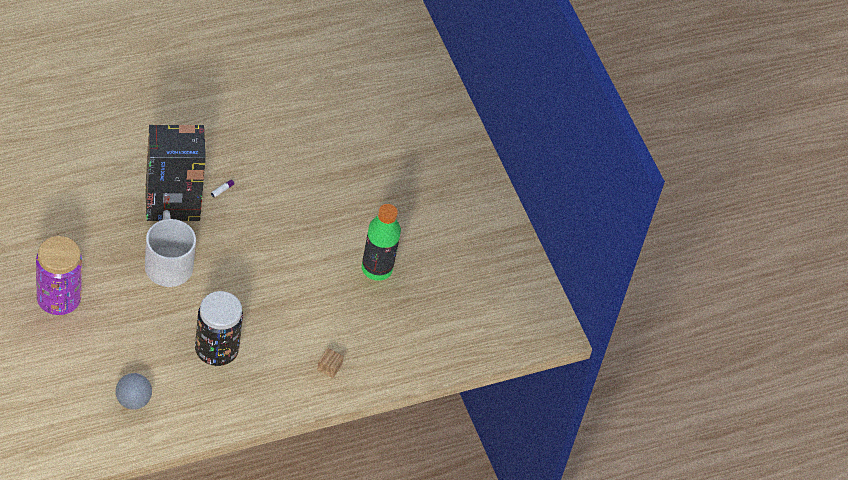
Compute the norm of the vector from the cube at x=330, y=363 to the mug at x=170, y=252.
0.34m

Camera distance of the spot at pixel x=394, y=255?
3.88m

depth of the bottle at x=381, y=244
3.83m

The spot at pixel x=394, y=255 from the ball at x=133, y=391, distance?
0.50m

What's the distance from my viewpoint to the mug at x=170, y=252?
3.89m

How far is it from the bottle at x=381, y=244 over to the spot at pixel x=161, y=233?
0.36m

